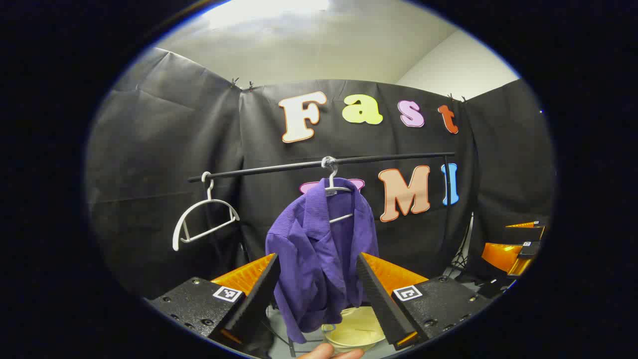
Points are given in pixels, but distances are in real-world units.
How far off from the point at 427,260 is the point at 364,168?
2.406 ft

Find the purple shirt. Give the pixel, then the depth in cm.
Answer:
[319, 254], 31.1 cm

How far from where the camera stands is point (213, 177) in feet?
1.255

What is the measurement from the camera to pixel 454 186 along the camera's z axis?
2.014 feet

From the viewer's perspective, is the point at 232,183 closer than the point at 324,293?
No

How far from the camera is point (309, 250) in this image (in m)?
0.299

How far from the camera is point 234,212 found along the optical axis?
0.552m

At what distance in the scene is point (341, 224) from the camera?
0.428 meters

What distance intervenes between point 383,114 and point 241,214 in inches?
38.71

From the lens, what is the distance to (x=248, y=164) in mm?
789

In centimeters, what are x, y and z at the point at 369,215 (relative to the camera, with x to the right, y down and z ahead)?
(15.8, 11.9, 47.4)

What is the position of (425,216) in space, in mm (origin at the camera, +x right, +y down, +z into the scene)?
(569, 205, 697)

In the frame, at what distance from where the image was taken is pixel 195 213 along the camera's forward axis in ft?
1.383

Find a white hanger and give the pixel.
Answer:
[335,189]

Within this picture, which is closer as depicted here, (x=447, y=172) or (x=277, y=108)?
(x=447, y=172)

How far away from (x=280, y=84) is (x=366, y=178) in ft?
2.856

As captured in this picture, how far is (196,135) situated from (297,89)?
2.197 ft

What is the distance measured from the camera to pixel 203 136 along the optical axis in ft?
1.718

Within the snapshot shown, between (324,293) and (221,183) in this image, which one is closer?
(324,293)
